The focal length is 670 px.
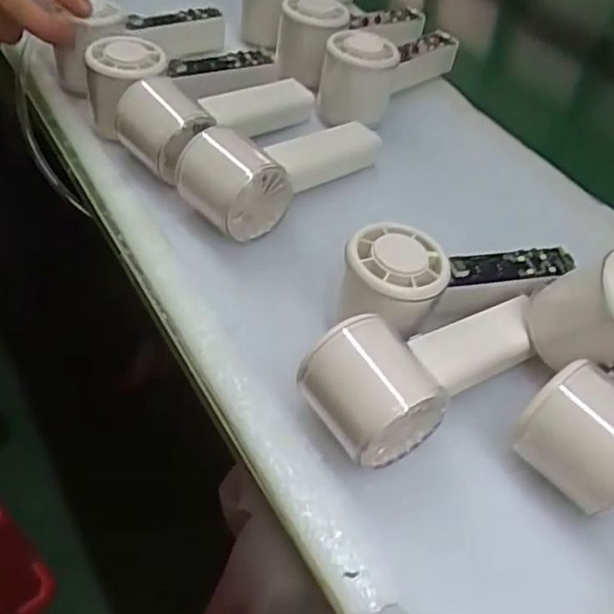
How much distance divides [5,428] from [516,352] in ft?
3.710

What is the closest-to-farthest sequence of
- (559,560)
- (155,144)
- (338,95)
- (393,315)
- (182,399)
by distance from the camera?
(559,560)
(393,315)
(155,144)
(338,95)
(182,399)

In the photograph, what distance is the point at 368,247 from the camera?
364 mm

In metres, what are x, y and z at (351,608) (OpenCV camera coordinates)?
(0.020, 0.134, 0.296)

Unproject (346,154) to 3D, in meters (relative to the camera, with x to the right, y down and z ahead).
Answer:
(0.028, -0.109, 0.477)

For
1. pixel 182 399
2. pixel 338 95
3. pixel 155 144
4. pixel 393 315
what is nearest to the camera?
pixel 393 315

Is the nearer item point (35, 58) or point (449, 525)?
point (449, 525)

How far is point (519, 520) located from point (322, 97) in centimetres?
35.4

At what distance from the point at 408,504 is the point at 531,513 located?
59mm

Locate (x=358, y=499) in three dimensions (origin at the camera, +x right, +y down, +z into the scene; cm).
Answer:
(2.5, 9.4, 32.5)

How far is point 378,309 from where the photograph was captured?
0.347 metres

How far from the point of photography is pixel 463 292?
1.239 feet

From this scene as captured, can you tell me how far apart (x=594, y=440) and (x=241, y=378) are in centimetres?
18.2

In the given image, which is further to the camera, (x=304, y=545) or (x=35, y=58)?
(x=35, y=58)

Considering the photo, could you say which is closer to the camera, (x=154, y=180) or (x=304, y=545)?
(x=304, y=545)

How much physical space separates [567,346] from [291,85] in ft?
1.014

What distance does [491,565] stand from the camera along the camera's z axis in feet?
0.977

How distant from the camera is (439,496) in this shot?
1.046 ft

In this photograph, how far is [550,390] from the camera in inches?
12.40

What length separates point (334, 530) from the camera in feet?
1.037

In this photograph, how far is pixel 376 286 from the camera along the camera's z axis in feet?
1.139

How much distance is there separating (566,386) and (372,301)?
10.2 cm

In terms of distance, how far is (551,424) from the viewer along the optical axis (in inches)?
12.26
